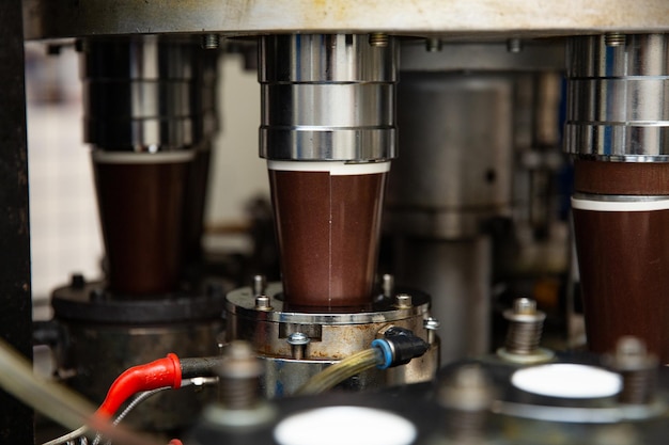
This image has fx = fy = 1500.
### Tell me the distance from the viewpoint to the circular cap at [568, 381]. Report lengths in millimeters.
802

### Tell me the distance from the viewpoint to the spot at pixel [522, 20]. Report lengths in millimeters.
892

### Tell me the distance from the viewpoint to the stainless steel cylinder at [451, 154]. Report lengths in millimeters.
1273

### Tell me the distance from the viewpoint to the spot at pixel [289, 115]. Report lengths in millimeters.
936

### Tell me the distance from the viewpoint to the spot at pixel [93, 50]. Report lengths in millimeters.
1139

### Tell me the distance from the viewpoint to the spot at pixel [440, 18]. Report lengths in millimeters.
890

